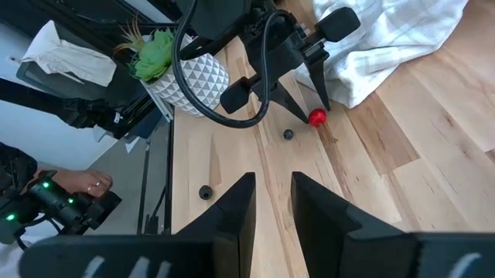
**Question:** Suppose a toss meant for the small red ball at column 317, row 118 hit the tiny dark ball at column 205, row 190 instead. Did it go wide to the right or left of the target, as seen by the camera?
**Answer:** left

**Question:** After mirroring the image top-to-bottom, which would appear higher, the tiny dark ball at column 205, row 190 or the small red ball at column 317, row 118?
**Answer:** the tiny dark ball

**Question:** Which way do you tap the small red ball at column 317, row 118, right or left in this view, to close the gap between it and the tiny dark ball at column 205, row 190?
**Answer:** left

